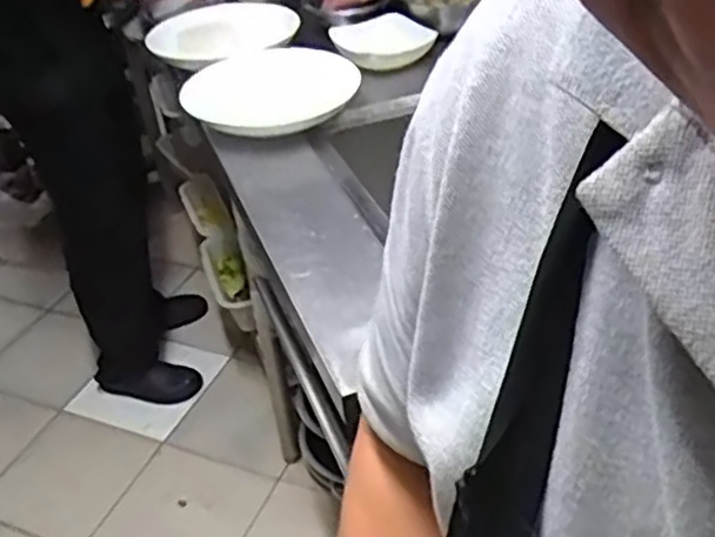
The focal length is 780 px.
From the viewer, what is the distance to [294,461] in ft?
5.55

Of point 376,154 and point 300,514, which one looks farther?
point 300,514

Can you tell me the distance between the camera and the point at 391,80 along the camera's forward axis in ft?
3.87

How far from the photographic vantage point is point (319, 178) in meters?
0.99

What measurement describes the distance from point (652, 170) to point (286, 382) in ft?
4.81

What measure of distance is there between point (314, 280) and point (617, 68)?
64.6cm

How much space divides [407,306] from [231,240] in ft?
5.96

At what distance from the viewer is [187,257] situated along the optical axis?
2312mm

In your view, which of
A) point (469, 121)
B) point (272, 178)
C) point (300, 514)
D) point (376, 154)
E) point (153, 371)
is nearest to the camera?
point (469, 121)

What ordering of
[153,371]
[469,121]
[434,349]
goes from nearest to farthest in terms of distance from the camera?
[469,121], [434,349], [153,371]

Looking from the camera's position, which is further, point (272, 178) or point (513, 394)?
point (272, 178)

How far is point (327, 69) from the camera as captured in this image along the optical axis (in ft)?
4.44

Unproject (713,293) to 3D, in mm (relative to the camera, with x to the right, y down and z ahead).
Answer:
(73, 5, 161)

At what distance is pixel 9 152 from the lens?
7.520 ft

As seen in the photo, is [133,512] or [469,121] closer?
[469,121]

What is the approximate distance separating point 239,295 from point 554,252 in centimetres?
160.3

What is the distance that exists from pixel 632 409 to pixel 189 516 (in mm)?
1536

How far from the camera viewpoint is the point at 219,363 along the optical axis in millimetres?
1910

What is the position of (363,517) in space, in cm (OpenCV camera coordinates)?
(0.3, 13.3, 41.5)

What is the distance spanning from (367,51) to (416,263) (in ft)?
3.07

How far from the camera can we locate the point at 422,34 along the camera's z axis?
125.2 cm

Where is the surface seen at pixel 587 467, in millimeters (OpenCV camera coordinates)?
(61, 53, 207)

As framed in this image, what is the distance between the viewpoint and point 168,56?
1.17 meters
